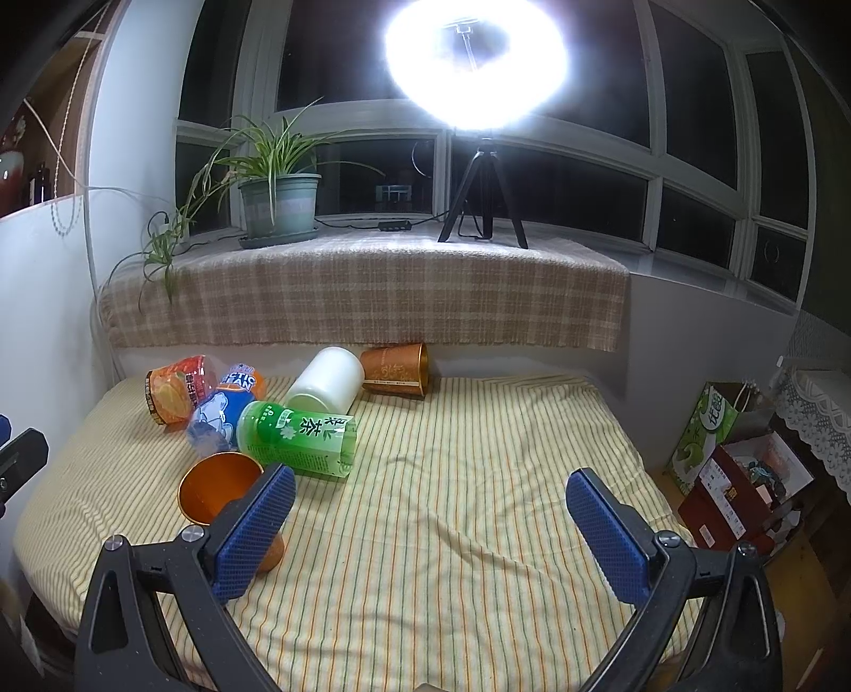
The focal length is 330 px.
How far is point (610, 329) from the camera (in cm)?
42.7
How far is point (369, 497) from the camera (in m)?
0.287
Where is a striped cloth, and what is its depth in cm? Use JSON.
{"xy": [447, 568], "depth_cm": 22.4}
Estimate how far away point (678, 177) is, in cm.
90.8
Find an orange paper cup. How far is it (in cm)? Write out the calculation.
Position in the image: (394, 368)
Endpoints: (393, 346), (397, 394)
Span in the image = √((397 - 393)² + (394 - 346)²) = 48 px
Actual span ≈ 6.1 cm
Distance = focal length · actual span / span in the image = 330 · 6.1 / 48 = 41.9 cm
